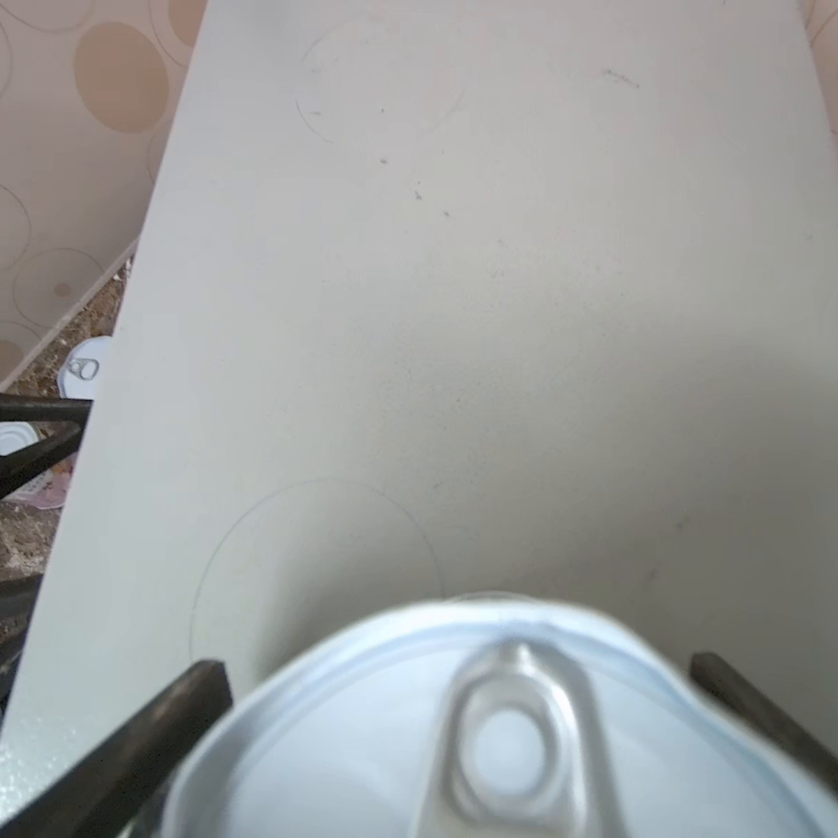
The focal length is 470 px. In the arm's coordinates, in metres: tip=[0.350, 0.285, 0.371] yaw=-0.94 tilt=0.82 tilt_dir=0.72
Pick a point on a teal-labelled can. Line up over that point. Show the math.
Teal-labelled can: pixel (439, 732)
Going straight down, the gripper lands at: (450, 683)
Gap right in the picture ≈ -0.002 m
Gap up in the picture ≈ -0.007 m
Picture right, in the arm's axes = (cos(yaw), sin(yaw)) = (cos(-0.94), sin(-0.94)) = (0.590, -0.808)
Picture up, in the arm's axes = (-sin(yaw), cos(yaw)) = (0.808, 0.590)
Move = gap right × picture right + gap up × picture up = -0.002 × (0.590, -0.808) + (-0.007) × (0.808, 0.590) = (-0.007, -0.003) m
New position = tip + move = (0.350, 0.285) + (-0.007, -0.003) = (0.343, 0.282) m
Length of the move = √((-0.007)² + (-0.003)²) = 0.008 m
Lined up before the move (within 0.02 m)? 0.008 < 0.02, so yes
